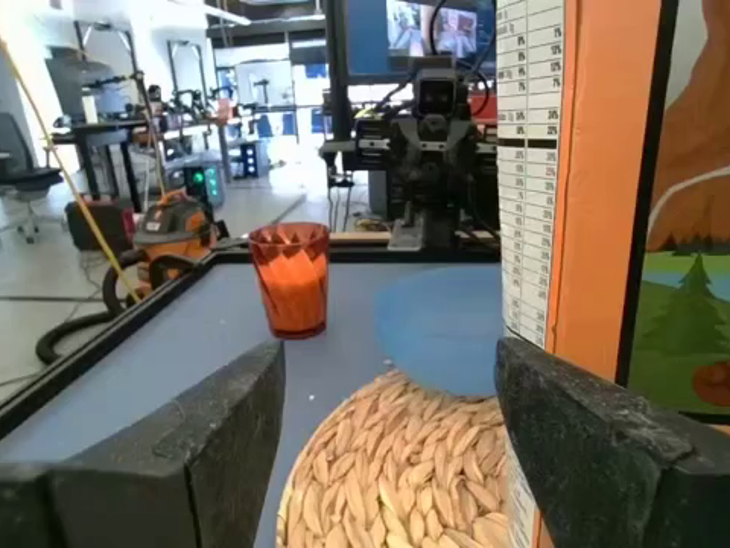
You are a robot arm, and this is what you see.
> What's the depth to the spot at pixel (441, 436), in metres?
approximately 0.358 metres
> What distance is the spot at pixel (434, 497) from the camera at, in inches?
approximately 12.0 inches
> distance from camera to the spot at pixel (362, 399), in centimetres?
approximately 40.9 centimetres
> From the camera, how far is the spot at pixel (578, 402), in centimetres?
approximately 7.6 centimetres
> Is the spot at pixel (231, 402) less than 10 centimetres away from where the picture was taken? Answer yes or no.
yes
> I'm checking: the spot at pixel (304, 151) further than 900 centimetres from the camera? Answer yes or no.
no
